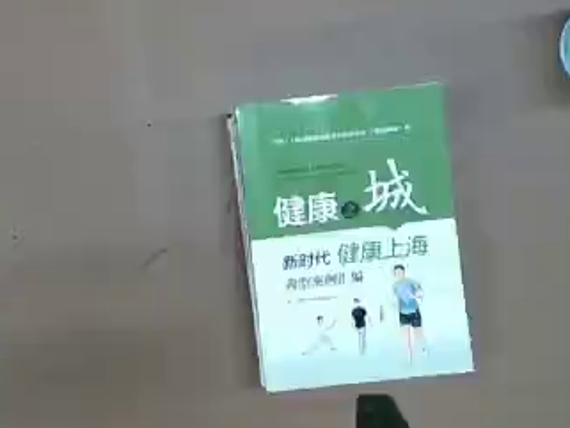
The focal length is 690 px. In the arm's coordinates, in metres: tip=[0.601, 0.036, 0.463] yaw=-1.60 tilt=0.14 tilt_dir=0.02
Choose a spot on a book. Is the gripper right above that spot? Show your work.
Book: at (343, 174)
Going straight down, the gripper lands at: (193, 235)
Offset right in the picture ≈ 0.125 m
Offset up in the picture ≈ 0.053 m
Picture right, in the arm's axes = (cos(yaw), sin(yaw)) = (cos(-1.60), sin(-1.60)) = (-0.029, -1.000)
Picture up, in the arm's axes = (-sin(yaw), cos(yaw)) = (1.000, -0.029)
Move = offset right · picture right + offset up · picture up = 0.125 · (-0.029, -1.000) + 0.053 · (1.000, -0.029) = (0.049, -0.127) m
Target = tip + move = (0.601, 0.036) + (0.049, -0.127) = (0.650, -0.091) m
Length of the move = √(0.049² + (-0.127)²) = 0.136 m
Lined up (within 0.02 m)? 0.136 ≥ 0.02, so no
